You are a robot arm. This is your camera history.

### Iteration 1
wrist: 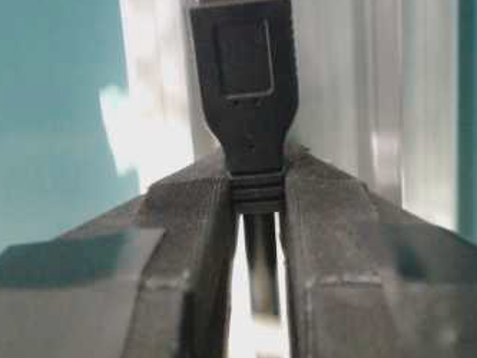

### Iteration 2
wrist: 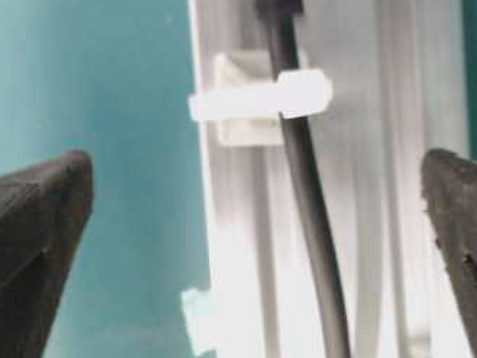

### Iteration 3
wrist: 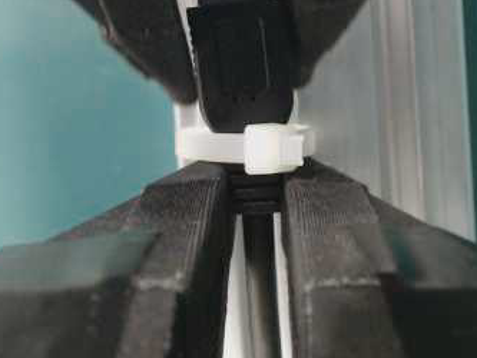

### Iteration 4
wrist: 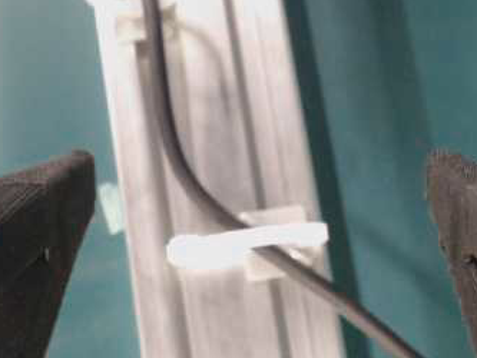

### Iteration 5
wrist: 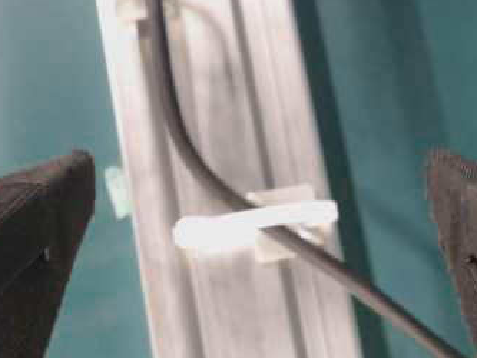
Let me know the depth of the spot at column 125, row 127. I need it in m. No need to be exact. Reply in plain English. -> 0.29 m.
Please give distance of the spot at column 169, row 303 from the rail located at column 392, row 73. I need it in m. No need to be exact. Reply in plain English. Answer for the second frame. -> I'd say 0.08 m.
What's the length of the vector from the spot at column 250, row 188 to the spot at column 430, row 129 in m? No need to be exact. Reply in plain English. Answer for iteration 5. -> approx 0.07 m
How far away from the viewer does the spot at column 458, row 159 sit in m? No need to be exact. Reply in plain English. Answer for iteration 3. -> 0.20 m from the camera.
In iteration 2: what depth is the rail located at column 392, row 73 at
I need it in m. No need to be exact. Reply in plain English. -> 0.21 m, roughly.
